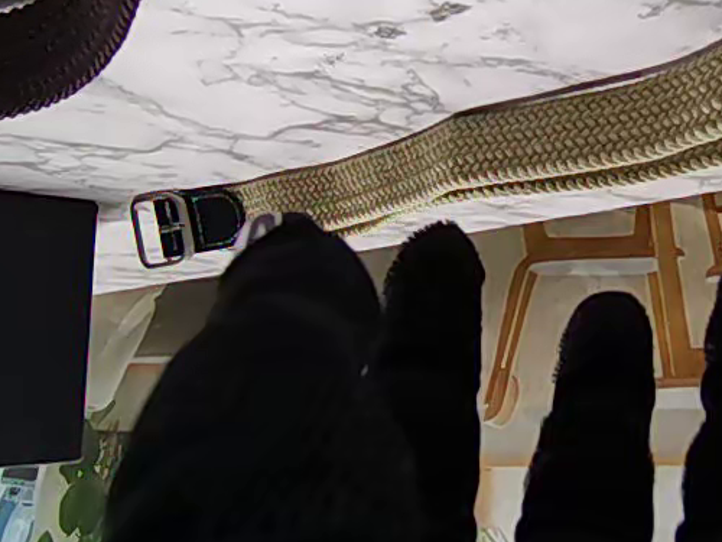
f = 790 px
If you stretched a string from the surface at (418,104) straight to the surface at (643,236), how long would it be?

About 404 mm

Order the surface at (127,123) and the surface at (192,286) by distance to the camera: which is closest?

The surface at (127,123)

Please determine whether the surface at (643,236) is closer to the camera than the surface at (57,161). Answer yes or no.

No

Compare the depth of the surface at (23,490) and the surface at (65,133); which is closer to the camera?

The surface at (65,133)

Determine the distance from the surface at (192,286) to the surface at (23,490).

About 1018 mm

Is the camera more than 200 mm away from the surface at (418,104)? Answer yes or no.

Yes

